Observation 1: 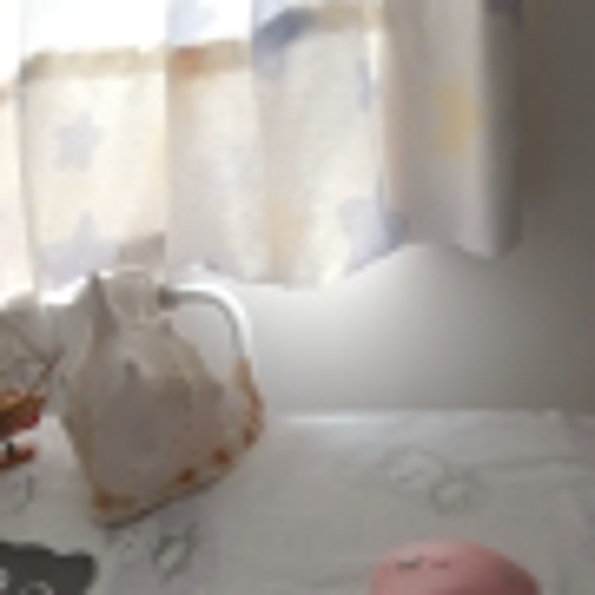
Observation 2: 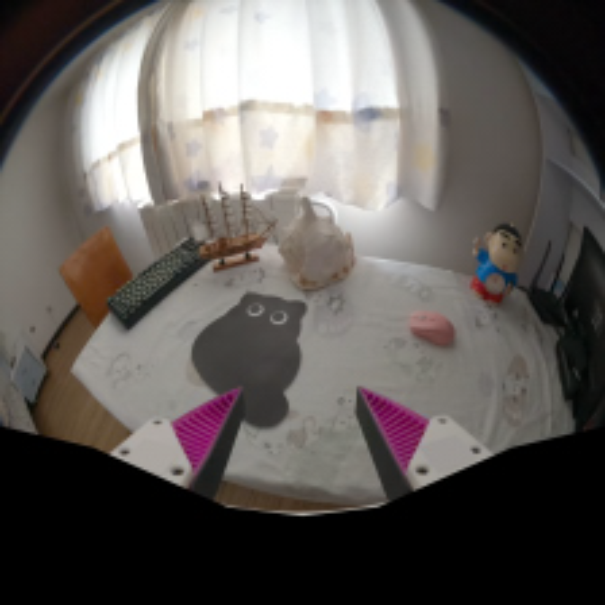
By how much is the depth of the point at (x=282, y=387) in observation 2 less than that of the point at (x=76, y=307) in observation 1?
43.7 centimeters.
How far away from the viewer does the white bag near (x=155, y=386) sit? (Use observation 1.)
47.3 centimeters.
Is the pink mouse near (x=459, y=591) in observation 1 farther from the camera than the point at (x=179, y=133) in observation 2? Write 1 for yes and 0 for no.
0
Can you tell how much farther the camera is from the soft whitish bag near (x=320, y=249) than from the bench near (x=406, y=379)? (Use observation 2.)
13.3 centimeters.
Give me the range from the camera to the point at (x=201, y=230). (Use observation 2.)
53.0 centimeters.
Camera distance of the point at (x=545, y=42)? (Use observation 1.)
65.9 centimeters.
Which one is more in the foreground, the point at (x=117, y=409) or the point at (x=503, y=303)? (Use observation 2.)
The point at (x=117, y=409).
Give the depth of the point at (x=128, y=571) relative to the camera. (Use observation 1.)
40.3 centimeters.
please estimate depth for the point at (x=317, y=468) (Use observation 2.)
27.8 centimeters.
